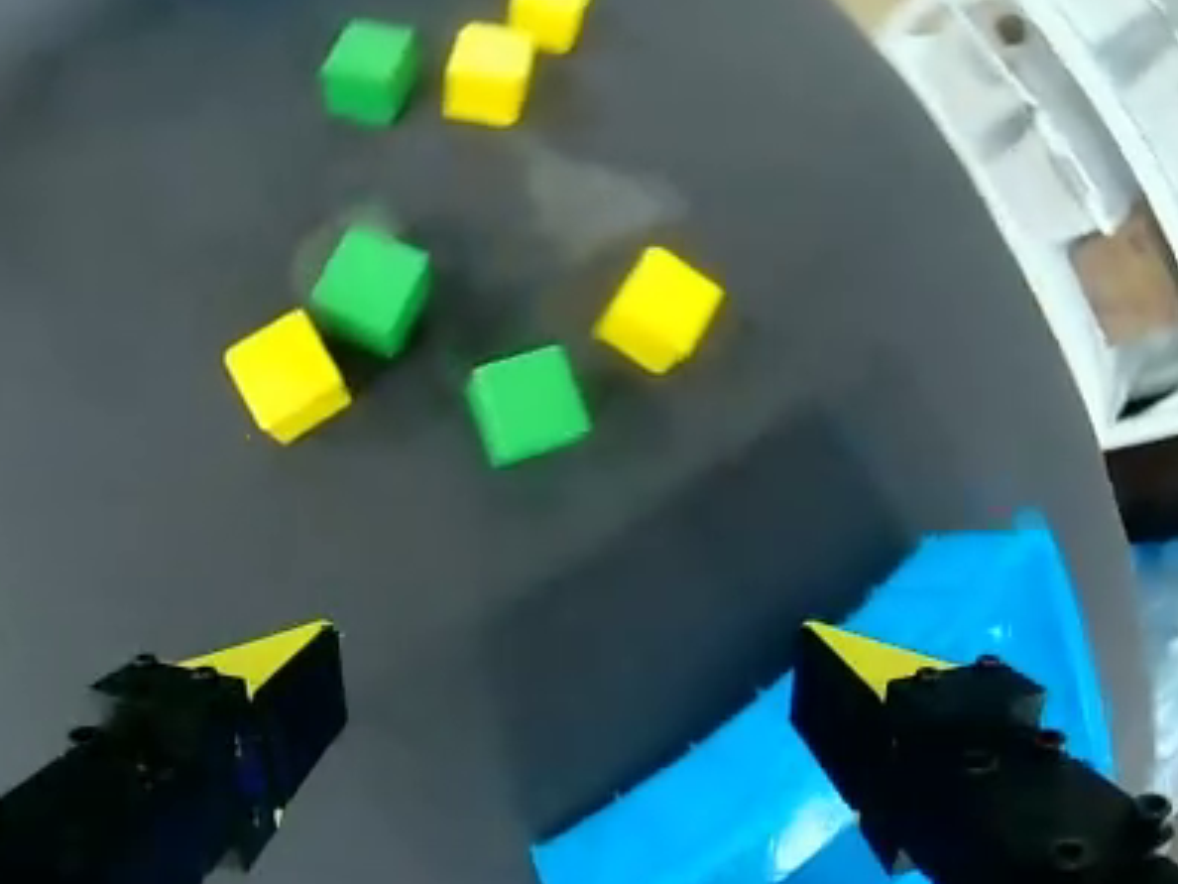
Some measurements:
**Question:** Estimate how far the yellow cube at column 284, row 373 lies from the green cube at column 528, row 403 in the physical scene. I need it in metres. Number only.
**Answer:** 0.078

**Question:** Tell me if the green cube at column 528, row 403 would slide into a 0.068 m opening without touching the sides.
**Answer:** yes

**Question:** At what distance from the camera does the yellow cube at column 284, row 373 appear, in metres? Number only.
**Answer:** 0.179

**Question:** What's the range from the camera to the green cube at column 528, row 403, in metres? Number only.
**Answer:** 0.193

